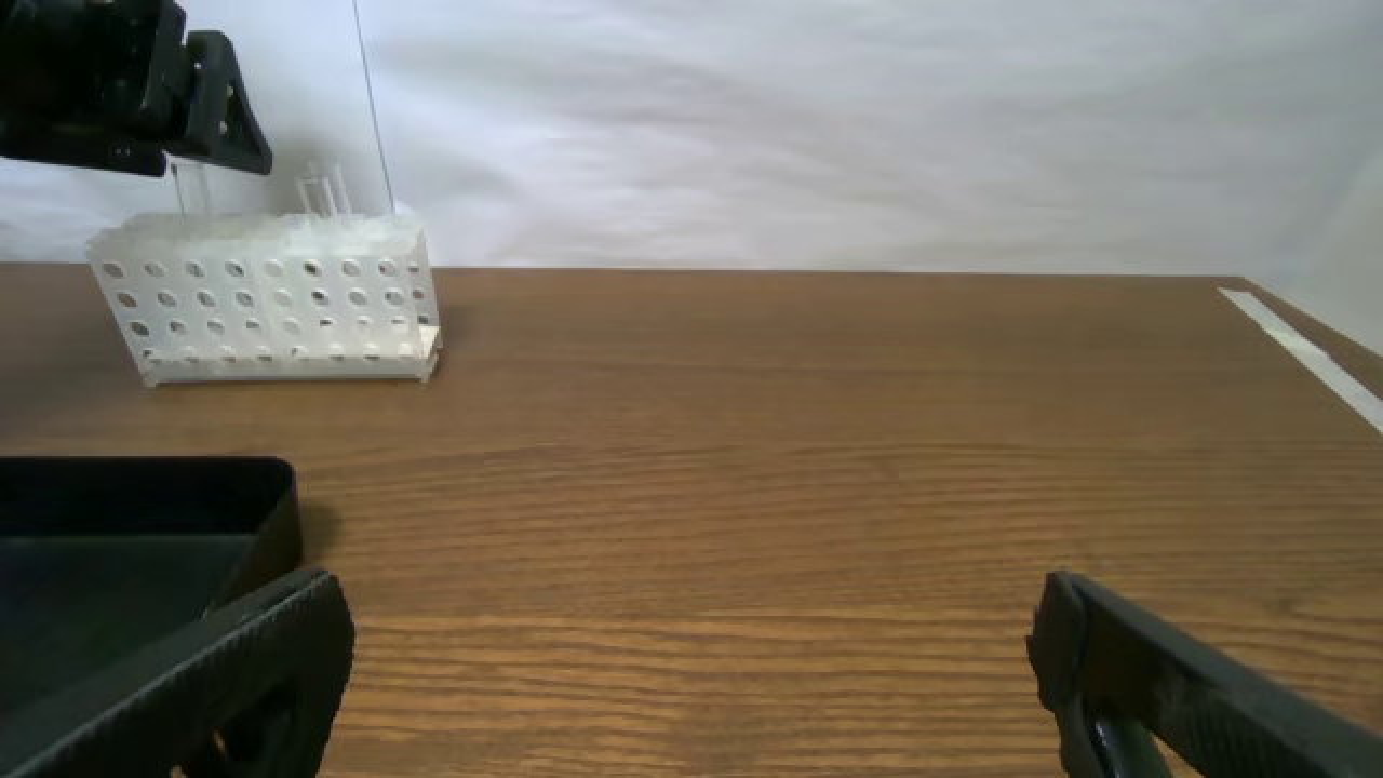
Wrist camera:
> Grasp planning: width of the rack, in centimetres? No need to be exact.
I'd estimate 10 centimetres.
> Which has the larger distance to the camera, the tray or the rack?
The rack is more distant.
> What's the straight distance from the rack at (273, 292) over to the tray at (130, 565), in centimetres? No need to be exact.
Just about 17 centimetres.
